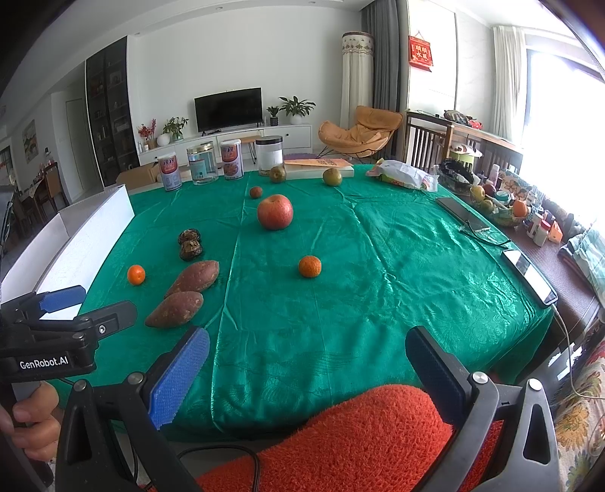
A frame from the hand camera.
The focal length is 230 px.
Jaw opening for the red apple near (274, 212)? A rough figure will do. 6 cm
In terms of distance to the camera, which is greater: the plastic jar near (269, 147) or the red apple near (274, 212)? the plastic jar
